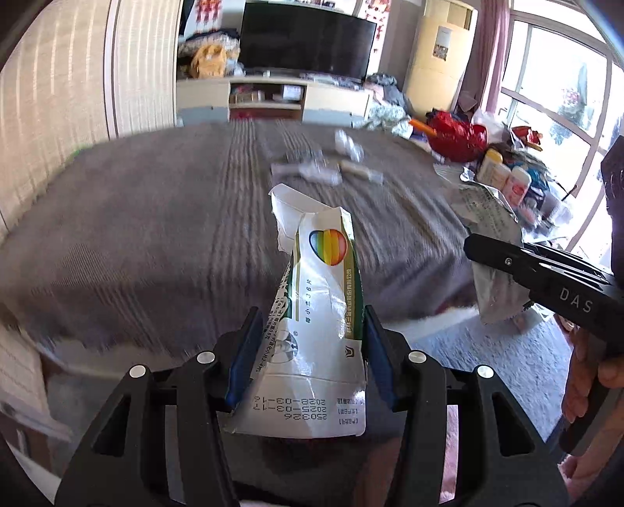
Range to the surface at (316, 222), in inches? I'd say 5.2 inches.
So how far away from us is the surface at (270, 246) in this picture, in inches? It's about 8.8 inches away.
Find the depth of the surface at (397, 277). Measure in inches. 9.7 inches from the camera.
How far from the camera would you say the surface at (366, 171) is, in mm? About 367 millimetres.
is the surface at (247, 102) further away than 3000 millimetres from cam No
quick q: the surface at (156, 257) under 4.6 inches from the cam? No
